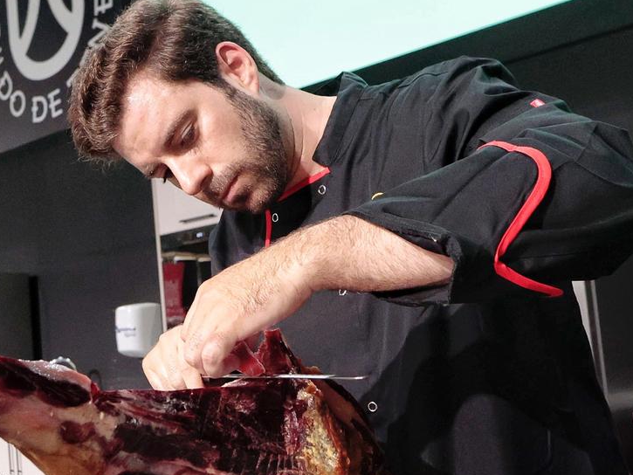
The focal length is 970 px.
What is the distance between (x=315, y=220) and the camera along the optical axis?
1433 millimetres

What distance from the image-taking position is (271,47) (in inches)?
137

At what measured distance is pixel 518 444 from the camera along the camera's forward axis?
1232mm

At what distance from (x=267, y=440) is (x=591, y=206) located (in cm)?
36

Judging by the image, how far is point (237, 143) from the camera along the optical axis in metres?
1.40

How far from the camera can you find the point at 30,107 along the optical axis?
4.60 metres

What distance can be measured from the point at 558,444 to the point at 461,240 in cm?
52

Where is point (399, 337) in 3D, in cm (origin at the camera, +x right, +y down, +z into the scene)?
(10, 13, 128)

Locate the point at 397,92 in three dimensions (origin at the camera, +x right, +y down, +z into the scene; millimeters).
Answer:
(104, -196, 1383)

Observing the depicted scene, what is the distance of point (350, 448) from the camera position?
2.89ft

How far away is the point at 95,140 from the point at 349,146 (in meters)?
0.39

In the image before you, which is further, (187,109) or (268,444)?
(187,109)

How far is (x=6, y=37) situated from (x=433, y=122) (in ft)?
12.9

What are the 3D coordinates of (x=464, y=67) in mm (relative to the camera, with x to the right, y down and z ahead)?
(186, -220, 1343)

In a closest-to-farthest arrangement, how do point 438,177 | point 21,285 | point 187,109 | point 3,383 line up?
point 3,383 → point 438,177 → point 187,109 → point 21,285

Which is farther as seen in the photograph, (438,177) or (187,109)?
(187,109)

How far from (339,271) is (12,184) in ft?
14.2

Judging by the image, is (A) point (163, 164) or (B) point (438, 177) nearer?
(B) point (438, 177)

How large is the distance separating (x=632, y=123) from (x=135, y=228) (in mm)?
2103

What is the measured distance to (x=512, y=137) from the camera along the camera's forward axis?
40.0 inches

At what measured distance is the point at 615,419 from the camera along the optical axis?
2.63m

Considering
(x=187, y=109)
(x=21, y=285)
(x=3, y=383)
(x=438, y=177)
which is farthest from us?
(x=21, y=285)

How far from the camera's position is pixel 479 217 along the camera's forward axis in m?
0.87
